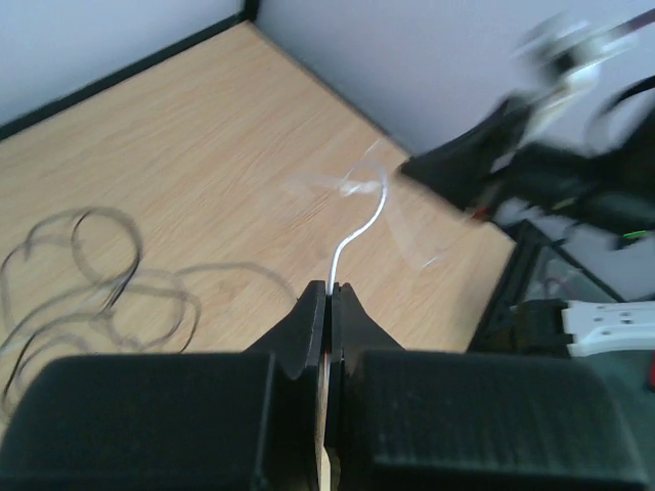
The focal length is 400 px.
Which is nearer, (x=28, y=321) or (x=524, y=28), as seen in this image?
(x=28, y=321)

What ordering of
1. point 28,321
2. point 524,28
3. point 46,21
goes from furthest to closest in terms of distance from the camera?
point 524,28 → point 46,21 → point 28,321

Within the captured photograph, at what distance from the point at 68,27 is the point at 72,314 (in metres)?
0.396

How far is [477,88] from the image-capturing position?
2.313 ft

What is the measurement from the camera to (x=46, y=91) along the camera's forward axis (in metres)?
0.589

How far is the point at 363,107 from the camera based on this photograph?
0.868 metres

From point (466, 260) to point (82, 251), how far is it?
1.993ft

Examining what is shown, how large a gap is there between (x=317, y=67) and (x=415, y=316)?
0.570 meters

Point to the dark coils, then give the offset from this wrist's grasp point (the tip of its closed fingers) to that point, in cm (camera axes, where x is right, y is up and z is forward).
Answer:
(92, 286), offset (-28.8, -3.3, 34.6)

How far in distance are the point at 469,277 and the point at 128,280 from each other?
1.793 feet

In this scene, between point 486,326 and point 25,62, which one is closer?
point 25,62

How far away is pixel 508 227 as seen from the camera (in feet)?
2.763

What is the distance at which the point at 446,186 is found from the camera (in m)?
0.368

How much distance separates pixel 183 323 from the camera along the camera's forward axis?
0.514 meters

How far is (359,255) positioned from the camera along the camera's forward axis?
0.653 metres

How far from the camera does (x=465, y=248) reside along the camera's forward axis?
0.740 metres

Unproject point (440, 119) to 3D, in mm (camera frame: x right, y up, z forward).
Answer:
(221, 250, 785)

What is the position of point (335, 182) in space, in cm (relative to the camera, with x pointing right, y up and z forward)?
(1.2, 11.2, 70.2)
